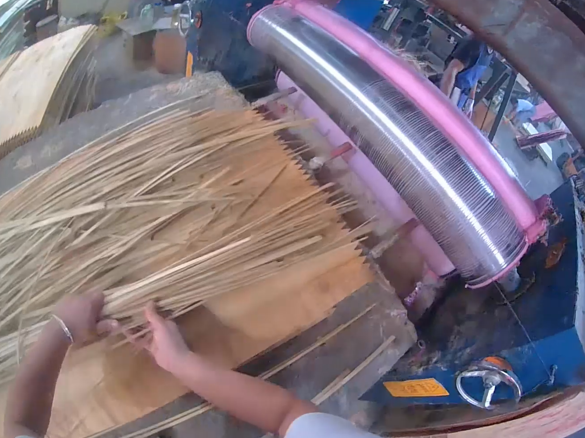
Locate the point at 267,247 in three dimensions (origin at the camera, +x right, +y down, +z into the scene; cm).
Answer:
(-5.2, 5.8, 55.6)

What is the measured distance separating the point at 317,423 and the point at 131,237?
503 mm

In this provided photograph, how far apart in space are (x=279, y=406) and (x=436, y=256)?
2.670 feet

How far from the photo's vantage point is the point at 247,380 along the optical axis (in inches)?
15.91

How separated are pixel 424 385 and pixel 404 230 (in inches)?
19.62

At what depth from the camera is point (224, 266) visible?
504 mm

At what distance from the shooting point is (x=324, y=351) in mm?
573

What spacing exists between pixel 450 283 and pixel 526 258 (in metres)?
0.535

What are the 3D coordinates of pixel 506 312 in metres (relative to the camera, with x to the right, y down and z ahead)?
(0.520, 0.232, 0.494)

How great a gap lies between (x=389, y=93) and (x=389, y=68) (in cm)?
11.7

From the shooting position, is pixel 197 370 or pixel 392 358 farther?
pixel 392 358

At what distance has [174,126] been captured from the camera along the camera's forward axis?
72.0 centimetres

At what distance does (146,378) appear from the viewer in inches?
15.26

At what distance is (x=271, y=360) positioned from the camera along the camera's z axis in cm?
53.7

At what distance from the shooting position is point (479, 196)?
570mm

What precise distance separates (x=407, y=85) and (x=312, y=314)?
674 mm

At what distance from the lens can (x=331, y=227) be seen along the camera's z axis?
672 millimetres

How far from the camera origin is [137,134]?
2.255ft

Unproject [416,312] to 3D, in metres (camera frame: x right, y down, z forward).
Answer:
(0.550, 0.421, 1.095)
